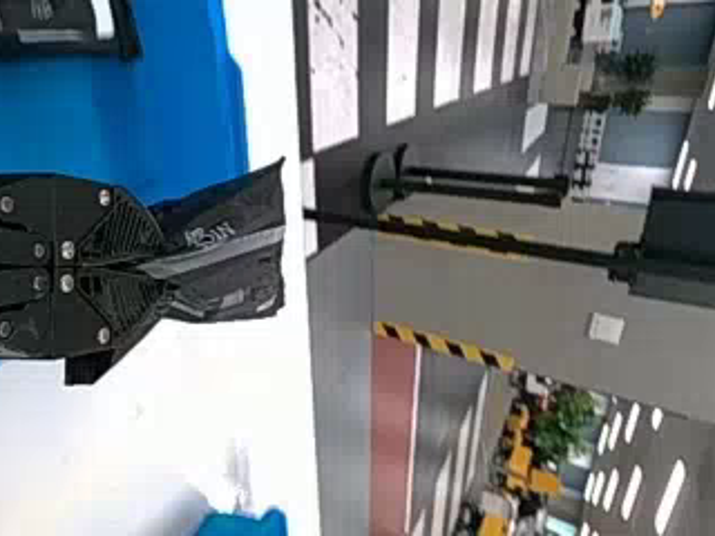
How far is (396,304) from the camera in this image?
2757 millimetres

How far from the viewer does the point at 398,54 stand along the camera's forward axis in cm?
251.9

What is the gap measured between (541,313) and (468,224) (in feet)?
1.838

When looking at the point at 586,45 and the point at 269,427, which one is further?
the point at 586,45

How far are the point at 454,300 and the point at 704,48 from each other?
33.260 feet

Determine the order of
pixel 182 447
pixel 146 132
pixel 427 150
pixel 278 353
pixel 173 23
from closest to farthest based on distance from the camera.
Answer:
1. pixel 173 23
2. pixel 146 132
3. pixel 182 447
4. pixel 278 353
5. pixel 427 150

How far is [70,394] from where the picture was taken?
33.1cm

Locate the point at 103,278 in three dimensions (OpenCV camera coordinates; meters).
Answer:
(-0.086, 0.003, 0.157)

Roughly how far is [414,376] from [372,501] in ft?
3.184

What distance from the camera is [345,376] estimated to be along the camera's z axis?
2.705m

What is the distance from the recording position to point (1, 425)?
28.9 centimetres

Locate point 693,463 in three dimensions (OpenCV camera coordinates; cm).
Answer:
(371.7, 217.8, 567.9)

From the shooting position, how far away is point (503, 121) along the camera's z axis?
16.684ft

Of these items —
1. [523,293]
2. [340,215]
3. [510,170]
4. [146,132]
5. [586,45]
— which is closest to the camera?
[146,132]

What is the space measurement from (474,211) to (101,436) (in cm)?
249.4

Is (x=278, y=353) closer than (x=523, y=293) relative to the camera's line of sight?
Yes

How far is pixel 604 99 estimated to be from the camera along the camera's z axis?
34.265ft

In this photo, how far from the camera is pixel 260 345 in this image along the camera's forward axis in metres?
0.535

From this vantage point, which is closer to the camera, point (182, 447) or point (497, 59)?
point (182, 447)

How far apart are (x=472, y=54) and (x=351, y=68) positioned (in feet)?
6.294

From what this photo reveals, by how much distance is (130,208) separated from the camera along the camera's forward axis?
0.540 ft

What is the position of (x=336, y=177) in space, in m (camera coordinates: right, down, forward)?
(-0.101, -0.412, 2.201)

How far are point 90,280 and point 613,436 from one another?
33.816 feet
